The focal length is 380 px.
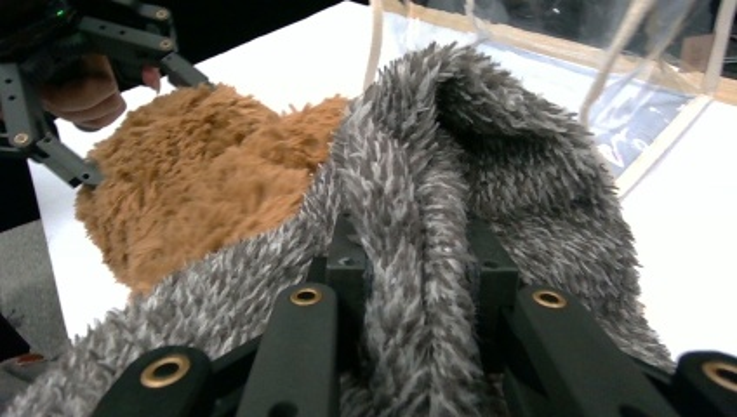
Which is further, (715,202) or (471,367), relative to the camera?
(715,202)

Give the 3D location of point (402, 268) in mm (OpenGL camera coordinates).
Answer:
(7, -12, -74)

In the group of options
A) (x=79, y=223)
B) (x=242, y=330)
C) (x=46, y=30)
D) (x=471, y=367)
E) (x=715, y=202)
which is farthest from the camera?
(x=79, y=223)

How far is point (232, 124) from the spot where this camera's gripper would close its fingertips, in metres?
0.126

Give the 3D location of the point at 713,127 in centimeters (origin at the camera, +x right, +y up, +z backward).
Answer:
(27.0, 6.3, -29.3)

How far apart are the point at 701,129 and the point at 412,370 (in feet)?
1.155

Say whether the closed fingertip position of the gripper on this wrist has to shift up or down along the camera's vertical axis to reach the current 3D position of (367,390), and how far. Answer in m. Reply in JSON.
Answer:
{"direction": "down", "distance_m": 0.027}

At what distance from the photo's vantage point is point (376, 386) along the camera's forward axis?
0.068 meters

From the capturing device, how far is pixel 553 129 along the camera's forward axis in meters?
0.093

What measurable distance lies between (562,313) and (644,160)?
0.909 feet

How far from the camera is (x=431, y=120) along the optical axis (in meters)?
0.090

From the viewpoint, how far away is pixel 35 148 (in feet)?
0.618

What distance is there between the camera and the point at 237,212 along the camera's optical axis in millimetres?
165

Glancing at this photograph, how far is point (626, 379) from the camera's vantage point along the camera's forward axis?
5.1 cm

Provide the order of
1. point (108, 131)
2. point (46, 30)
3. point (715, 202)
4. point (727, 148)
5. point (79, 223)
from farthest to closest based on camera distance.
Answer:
point (108, 131)
point (79, 223)
point (727, 148)
point (715, 202)
point (46, 30)

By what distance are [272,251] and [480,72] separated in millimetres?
69

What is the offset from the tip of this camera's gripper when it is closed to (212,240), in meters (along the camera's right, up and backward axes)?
(-0.075, -0.007, -0.049)

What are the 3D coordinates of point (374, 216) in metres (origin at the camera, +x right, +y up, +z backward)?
(0.001, -0.002, -0.079)

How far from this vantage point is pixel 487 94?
91 mm

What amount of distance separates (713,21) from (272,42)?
49.8 centimetres

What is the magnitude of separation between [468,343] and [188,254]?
134 millimetres

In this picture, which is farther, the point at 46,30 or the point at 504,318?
the point at 46,30

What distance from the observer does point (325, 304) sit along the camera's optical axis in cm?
6.7

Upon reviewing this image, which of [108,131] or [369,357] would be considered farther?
[108,131]

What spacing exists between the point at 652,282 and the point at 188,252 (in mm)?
248

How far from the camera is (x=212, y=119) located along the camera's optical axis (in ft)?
0.651

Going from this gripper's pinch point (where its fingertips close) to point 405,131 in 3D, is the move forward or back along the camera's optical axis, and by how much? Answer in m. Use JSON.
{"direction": "back", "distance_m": 0.024}
